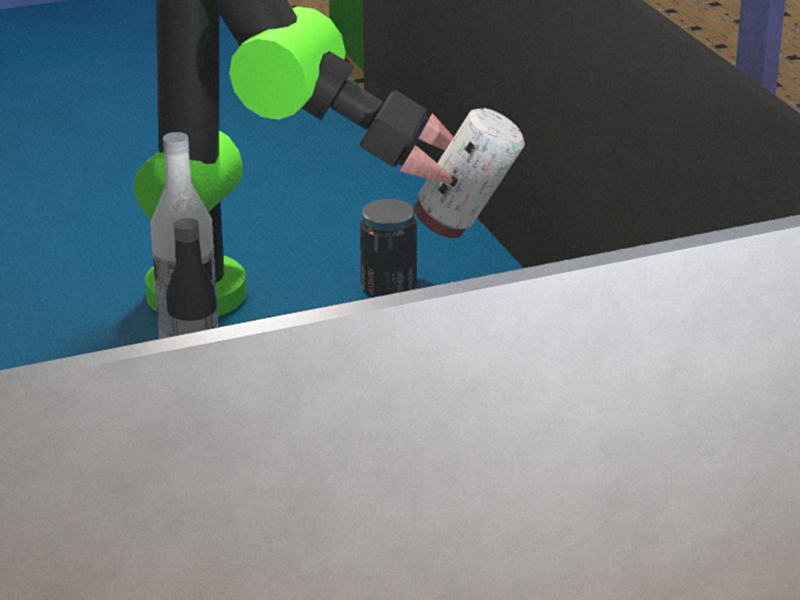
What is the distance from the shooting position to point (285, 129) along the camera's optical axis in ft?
10.057

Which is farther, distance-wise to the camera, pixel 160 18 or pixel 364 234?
pixel 364 234

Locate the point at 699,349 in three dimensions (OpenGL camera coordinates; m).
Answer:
(0.276, -0.046, -1.772)

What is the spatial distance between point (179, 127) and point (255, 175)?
1.630 ft

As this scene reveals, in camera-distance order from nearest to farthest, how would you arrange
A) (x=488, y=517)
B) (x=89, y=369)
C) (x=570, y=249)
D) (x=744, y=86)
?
(x=89, y=369), (x=488, y=517), (x=744, y=86), (x=570, y=249)

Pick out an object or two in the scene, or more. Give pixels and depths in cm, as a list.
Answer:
- jar (473, 172): 229.7 cm

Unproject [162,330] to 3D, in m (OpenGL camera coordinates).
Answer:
(-0.301, -0.039, -2.435)

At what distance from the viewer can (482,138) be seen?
7.473ft

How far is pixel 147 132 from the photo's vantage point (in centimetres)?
305.7

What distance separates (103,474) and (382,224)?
995 mm

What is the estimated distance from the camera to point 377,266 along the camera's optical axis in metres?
2.563

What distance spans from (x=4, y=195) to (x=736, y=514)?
1.389 metres

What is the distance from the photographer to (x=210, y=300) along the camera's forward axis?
231.6 cm

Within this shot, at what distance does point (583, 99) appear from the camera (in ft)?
9.611

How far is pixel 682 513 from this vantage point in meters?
1.863

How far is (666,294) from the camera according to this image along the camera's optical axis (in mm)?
1727

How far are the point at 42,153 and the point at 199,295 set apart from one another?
0.788 m

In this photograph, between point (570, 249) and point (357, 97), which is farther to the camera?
point (570, 249)
